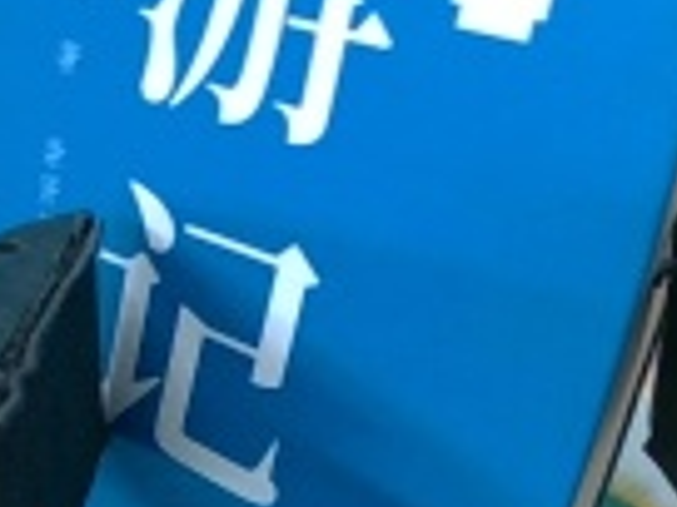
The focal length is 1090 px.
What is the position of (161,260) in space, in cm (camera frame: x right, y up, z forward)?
(-1.6, -0.1, 9.6)

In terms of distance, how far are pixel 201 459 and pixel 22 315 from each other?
0.027 m

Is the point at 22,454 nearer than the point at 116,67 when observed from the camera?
Yes

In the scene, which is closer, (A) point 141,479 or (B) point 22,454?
(B) point 22,454

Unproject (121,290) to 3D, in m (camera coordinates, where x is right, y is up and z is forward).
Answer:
(-0.020, -0.003, 0.098)

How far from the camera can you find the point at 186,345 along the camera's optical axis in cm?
9.6

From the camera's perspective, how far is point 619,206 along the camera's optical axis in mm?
77

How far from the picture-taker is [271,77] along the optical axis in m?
0.088

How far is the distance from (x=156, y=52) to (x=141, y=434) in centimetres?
3.5

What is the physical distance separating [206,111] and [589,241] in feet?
0.111

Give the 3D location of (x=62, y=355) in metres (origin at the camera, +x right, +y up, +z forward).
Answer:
(-0.021, -0.008, 0.082)

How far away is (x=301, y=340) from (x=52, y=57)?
0.035m

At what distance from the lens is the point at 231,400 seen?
0.310 feet

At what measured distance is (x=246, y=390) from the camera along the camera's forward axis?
9.4cm

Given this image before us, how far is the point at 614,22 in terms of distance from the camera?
0.245 feet

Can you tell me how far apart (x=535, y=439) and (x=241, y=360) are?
0.026 m

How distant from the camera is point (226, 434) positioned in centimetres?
9.5

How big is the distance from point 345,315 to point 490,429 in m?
0.015

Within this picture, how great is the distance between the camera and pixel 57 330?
8.0 centimetres

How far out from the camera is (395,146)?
0.084m
